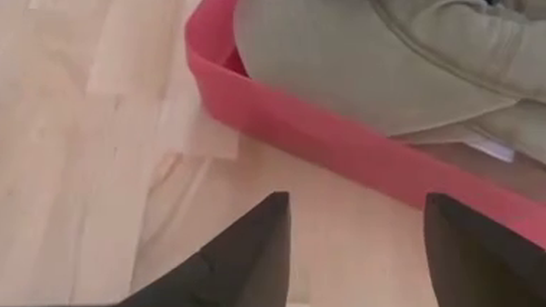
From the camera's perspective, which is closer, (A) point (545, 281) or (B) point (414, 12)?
(A) point (545, 281)

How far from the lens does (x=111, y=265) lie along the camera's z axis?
25.1 centimetres

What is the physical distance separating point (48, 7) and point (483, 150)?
0.285 metres

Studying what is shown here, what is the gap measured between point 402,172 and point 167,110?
0.479 feet

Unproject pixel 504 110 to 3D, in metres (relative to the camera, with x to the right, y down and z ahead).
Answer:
(0.115, -0.021, 0.220)

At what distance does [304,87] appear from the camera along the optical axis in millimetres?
240

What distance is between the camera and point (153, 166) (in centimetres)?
27.6

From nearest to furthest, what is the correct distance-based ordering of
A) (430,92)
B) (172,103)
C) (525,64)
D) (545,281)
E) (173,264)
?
(545,281)
(525,64)
(430,92)
(173,264)
(172,103)

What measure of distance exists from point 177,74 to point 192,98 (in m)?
0.020

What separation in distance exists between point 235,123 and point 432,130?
0.116 meters

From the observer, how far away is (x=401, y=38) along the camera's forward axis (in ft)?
0.714

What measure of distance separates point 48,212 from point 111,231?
0.034 meters

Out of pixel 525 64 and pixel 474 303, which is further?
pixel 525 64

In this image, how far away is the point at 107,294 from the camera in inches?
9.66

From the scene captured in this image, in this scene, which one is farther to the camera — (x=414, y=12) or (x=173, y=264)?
(x=173, y=264)

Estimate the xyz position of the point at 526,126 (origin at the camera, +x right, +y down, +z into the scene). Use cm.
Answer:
(12.6, -1.3, 22.0)

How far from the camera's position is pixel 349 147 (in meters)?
0.248

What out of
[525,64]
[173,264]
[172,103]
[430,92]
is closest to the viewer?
[525,64]

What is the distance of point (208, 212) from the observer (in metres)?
0.268

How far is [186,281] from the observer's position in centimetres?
6.5

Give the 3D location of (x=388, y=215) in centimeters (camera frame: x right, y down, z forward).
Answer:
(7.0, 3.8, 28.0)

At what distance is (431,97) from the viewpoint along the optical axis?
0.224m

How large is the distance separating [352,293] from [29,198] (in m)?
0.180
